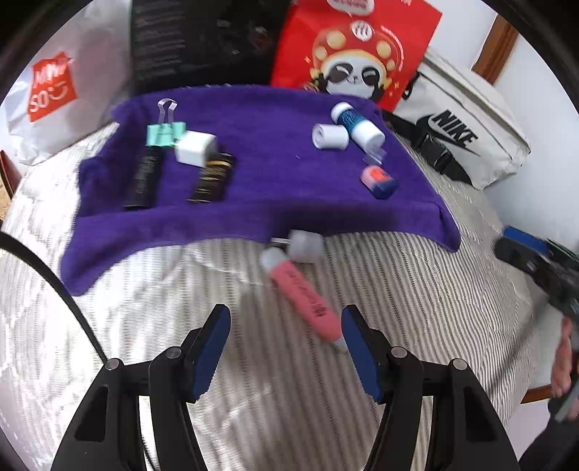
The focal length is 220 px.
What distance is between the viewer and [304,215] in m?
0.150

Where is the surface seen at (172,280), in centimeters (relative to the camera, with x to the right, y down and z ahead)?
(-7.9, 2.0, 14.0)

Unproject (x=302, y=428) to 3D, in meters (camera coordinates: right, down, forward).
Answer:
(0.011, 0.113, 0.110)

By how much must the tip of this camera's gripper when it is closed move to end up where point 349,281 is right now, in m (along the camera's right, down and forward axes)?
(0.049, -0.012, 0.037)

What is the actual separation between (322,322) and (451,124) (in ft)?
1.354

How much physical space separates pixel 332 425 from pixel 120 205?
228mm

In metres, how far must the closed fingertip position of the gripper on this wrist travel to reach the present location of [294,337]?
0.025

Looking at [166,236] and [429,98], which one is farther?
[429,98]

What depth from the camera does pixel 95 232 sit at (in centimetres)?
10.7

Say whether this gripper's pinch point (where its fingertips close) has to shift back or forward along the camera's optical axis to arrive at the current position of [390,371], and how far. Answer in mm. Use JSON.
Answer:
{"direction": "back", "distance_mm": 65}

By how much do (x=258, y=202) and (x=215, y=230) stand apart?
0.036 m

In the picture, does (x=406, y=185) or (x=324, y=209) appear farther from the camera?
(x=406, y=185)

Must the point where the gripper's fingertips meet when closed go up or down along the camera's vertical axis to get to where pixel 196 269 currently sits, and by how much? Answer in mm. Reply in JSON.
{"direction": "up", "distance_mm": 22}

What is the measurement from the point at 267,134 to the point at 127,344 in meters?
0.242

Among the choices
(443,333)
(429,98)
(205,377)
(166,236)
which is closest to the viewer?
(205,377)

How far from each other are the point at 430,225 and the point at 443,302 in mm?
80

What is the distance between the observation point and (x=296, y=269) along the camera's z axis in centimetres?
15.0

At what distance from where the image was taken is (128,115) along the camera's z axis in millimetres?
168

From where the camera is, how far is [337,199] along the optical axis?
15.4 centimetres

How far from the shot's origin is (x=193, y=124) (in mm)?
217

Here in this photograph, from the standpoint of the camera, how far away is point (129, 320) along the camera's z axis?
4.70 inches

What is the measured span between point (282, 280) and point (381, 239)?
4.31 inches

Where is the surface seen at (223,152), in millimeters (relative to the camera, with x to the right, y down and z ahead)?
(-58, -92, 186)

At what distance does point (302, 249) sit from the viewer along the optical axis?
0.147m

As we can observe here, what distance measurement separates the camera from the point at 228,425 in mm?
103

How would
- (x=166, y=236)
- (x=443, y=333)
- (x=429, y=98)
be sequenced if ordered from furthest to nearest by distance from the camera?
(x=429, y=98) > (x=443, y=333) > (x=166, y=236)

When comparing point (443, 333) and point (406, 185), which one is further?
point (406, 185)
